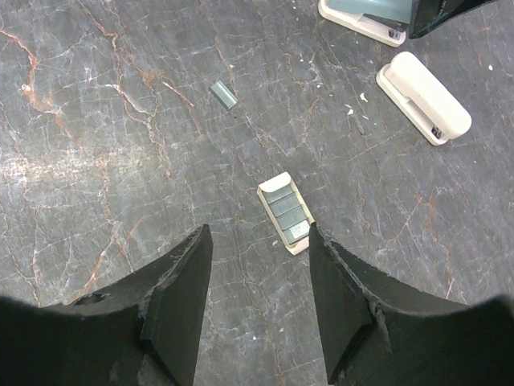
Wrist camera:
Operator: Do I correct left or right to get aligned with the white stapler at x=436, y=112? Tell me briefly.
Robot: The answer is right.
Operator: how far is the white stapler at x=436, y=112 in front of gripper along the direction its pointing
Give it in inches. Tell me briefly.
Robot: The white stapler at x=436, y=112: 7.9 inches.
